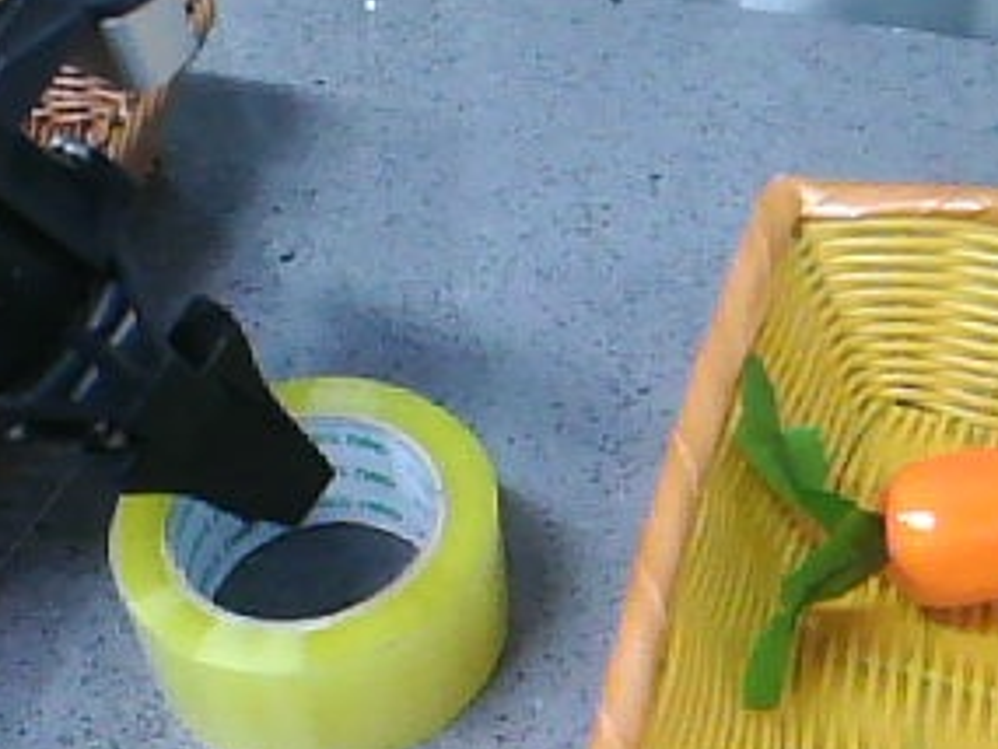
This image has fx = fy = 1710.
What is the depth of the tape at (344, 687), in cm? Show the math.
True size ≈ 10.5 cm
Edge pixels: (144, 649), (496, 503)
Size in the image = sqrt((496 - 144)^2 + (649 - 503)^2) = 381 px
Depth = focal length * true size / size in the image = 1710 * 10.5 / 381 = 47.1 cm
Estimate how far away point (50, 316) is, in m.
0.418
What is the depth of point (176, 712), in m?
0.492
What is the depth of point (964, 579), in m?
0.448
